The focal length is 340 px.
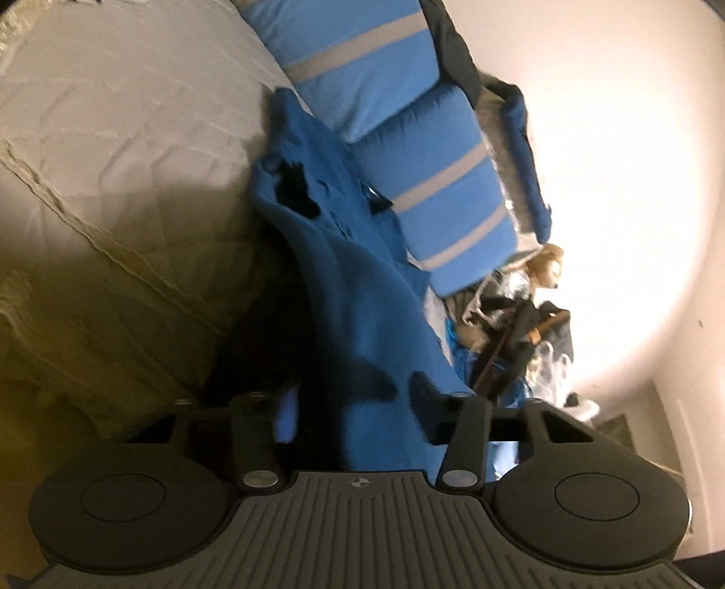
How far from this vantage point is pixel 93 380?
111 millimetres

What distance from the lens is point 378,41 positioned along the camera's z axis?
452 millimetres

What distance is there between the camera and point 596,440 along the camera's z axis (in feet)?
0.206

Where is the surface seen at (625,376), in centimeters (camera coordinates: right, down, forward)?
(239.5, 66.9, 226.0)

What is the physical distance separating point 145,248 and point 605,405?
3.935 meters

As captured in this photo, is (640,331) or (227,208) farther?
(640,331)

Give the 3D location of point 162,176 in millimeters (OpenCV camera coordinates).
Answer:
(-128, -81, 177)

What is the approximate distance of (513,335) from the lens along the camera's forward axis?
905 millimetres

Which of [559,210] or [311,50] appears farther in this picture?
[559,210]

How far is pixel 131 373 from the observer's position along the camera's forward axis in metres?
0.131

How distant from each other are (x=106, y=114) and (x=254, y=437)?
0.688 feet

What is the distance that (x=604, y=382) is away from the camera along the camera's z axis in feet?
7.553

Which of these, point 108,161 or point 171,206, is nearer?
point 108,161

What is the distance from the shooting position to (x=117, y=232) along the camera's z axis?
0.457 feet

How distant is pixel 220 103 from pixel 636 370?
3363 mm

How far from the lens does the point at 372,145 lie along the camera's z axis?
612mm

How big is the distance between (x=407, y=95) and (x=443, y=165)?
0.568 feet
